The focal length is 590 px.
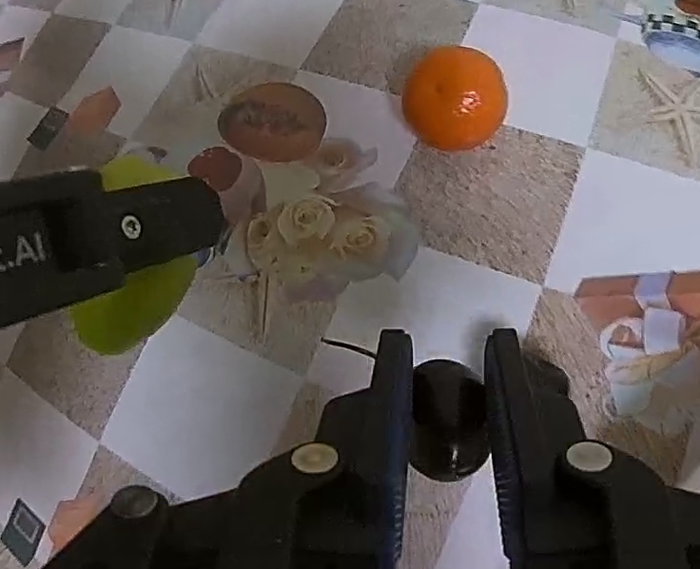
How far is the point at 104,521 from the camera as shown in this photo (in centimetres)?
7.3

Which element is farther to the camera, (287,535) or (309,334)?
(309,334)

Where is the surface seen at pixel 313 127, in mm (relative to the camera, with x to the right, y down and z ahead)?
(-17, -67, 246)

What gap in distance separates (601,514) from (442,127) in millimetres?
162

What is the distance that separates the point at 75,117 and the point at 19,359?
130 millimetres

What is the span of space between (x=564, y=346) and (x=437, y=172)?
85mm

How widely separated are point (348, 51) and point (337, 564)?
0.767 feet

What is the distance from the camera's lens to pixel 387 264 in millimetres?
217

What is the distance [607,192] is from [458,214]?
0.193 ft

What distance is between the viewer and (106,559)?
67 mm

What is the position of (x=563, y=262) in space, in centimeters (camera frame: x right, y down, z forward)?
(7.7, -0.7, 20.2)

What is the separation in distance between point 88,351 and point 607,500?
8.54 inches

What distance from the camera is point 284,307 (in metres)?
0.22

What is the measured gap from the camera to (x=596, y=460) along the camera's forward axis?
7.8 cm

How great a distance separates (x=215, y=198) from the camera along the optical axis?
15.2cm

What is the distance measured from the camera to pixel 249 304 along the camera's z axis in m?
0.22

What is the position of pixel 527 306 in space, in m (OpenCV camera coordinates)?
(0.062, 0.009, 0.200)

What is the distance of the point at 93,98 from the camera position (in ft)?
0.93

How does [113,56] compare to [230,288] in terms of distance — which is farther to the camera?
[113,56]

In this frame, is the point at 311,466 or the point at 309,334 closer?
the point at 311,466

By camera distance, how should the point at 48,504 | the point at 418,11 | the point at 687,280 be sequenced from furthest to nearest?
the point at 418,11, the point at 48,504, the point at 687,280

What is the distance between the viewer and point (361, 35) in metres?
0.26

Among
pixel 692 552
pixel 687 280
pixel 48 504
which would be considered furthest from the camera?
pixel 48 504
